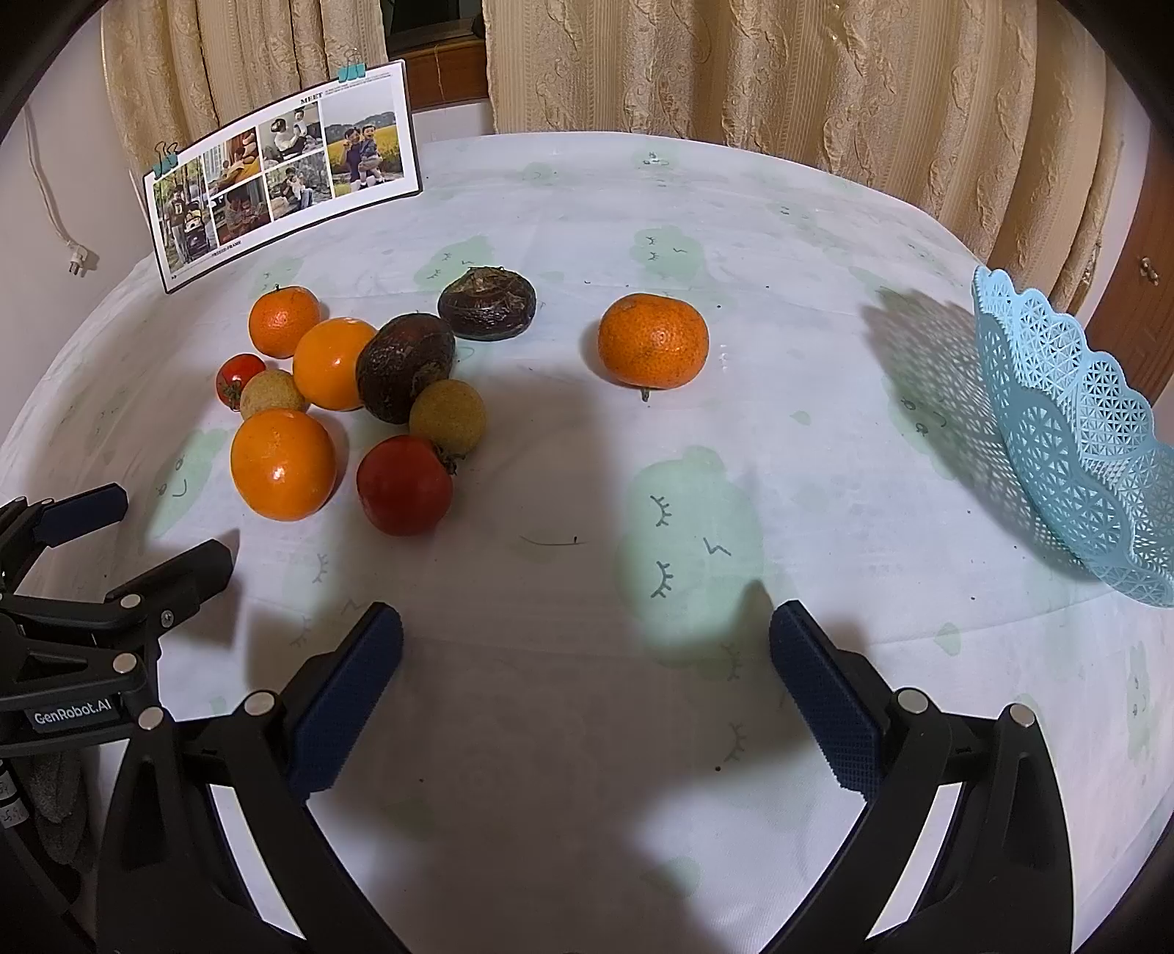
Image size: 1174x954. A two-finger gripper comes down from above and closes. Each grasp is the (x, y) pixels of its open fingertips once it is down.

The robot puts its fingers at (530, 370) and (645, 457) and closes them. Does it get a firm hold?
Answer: No

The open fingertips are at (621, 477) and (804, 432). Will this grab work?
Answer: No

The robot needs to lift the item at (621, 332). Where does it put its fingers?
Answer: [[597, 332], [710, 404]]

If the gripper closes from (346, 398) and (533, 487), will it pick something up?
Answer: No

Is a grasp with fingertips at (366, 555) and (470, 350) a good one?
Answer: Yes

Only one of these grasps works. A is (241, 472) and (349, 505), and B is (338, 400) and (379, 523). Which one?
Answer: A

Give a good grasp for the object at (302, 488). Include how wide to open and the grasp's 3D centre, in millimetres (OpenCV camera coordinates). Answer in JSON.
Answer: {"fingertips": [[234, 491], [365, 471]], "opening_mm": 59, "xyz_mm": [-100, 0, 134]}

